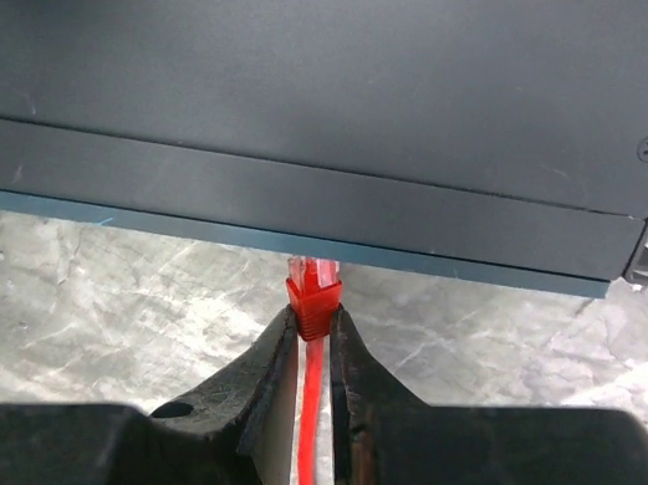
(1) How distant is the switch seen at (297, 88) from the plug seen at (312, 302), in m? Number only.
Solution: 0.060
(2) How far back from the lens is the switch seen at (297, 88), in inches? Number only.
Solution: 3.7
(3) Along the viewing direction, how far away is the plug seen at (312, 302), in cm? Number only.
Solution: 13.3
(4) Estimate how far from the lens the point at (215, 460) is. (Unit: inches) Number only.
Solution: 1.8
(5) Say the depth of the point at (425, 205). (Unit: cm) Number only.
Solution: 10.3
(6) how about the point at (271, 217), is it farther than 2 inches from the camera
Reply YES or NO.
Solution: YES
